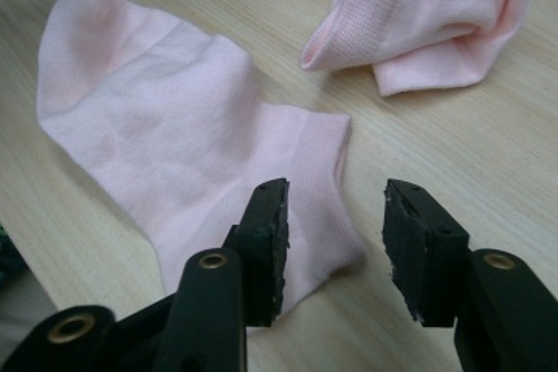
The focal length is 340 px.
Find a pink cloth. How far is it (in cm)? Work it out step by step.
Pixel: (430, 42)
Endpoints: (304, 48), (501, 48)
Apparent size = 501 - 304 = 197 px
True size: about 8.2 cm
Depth = focal length * true size / apparent size = 340 * 8.2 / 197 = 14.2 cm
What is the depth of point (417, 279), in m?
0.07
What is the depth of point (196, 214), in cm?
13.5
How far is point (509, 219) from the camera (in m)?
0.12
